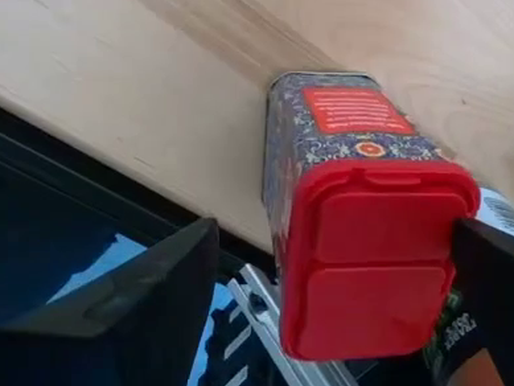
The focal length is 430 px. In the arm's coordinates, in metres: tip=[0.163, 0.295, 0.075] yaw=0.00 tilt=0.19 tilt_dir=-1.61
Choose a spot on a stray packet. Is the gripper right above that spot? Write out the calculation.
Stray packet: pixel (364, 222)
Where the gripper would land: (346, 237)
Gap right in the image: about 0.004 m
Gap up in the image: about 0.006 m
Image right, in the arm's axes = (cos(yaw), sin(yaw)) = (cos(0.00), sin(0.00)) = (1.000, 0.000)
Image up, in the arm's axes = (-sin(yaw), cos(yaw)) = (0.000, 1.000)
Move = gap right * image right + gap up * image up = 0.004 * (1.000, 0.000) + 0.006 * (0.000, 1.000) = (0.004, 0.006) m
Target = tip + move = (0.163, 0.295) + (0.004, 0.006) = (0.167, 0.301) m
Distance to move = sqrt(0.004^2 + 0.006^2) = 0.007 m
Lined up (within 0.02 m)? 0.007 < 0.02, so yes
